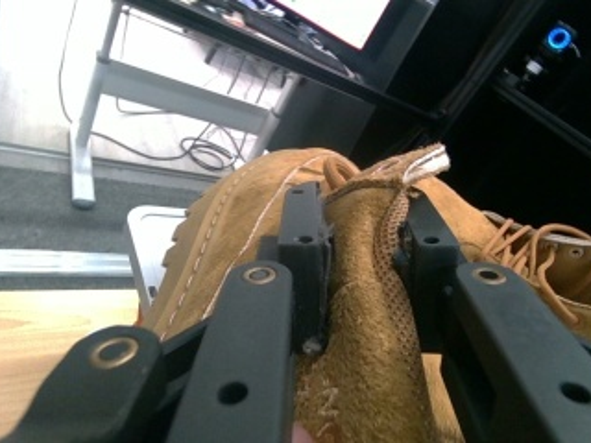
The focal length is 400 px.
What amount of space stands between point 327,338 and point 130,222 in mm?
259

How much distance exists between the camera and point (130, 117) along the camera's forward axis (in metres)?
2.01

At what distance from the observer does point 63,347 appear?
1.282 feet

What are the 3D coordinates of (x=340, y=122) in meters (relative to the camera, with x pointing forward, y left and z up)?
(1.800, -0.208, 0.446)

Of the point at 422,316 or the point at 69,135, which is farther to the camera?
the point at 69,135

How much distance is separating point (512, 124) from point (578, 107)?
20.9 cm

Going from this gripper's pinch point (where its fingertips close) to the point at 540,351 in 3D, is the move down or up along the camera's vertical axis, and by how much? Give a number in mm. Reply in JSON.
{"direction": "down", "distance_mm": 17}

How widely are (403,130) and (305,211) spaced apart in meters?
1.70

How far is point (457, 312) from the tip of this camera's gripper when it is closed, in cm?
4.3

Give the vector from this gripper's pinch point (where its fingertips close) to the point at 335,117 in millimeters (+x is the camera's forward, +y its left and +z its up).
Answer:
(1714, -167, 479)

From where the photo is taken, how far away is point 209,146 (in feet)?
7.14

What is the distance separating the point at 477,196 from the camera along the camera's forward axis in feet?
4.75

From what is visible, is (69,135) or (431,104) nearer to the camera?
(431,104)

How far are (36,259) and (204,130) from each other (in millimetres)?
1291

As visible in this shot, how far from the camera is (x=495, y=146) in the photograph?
4.563 ft

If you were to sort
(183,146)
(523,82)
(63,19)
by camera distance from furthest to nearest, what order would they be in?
(183,146)
(63,19)
(523,82)

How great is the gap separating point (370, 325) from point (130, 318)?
1.379 feet

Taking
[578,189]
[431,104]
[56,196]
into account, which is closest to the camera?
[578,189]

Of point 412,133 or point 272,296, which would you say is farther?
point 412,133

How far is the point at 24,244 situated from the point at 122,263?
0.26 m

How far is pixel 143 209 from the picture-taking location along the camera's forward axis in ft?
1.08

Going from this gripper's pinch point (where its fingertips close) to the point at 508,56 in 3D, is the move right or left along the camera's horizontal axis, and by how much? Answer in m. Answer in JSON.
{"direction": "right", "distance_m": 0.664}

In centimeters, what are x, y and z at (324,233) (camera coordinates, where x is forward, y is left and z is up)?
(9.2, -0.7, -0.3)

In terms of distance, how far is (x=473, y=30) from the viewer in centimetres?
133.5

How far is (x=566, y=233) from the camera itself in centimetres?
28.4

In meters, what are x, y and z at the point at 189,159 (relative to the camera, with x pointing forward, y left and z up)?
(1.991, 0.510, 0.301)

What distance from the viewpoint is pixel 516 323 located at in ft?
0.20
